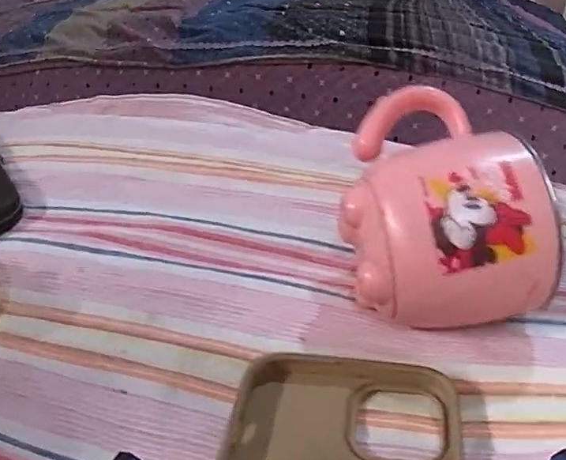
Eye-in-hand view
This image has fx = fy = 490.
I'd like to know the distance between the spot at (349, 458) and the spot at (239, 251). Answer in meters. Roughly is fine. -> 0.11 metres
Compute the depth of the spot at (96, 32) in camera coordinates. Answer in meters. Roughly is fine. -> 0.83 metres
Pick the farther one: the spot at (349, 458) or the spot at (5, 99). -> The spot at (5, 99)
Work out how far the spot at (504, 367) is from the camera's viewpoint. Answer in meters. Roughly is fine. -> 0.17 metres
